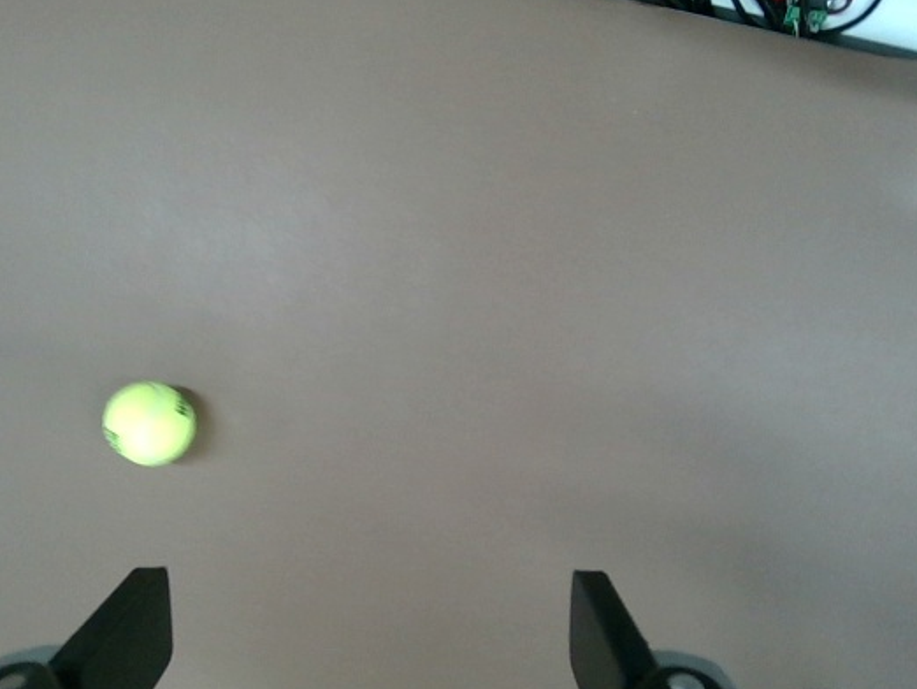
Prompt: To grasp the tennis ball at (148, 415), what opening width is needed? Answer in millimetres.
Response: 71 millimetres.

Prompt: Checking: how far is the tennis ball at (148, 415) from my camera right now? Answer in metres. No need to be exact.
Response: 0.54 metres.

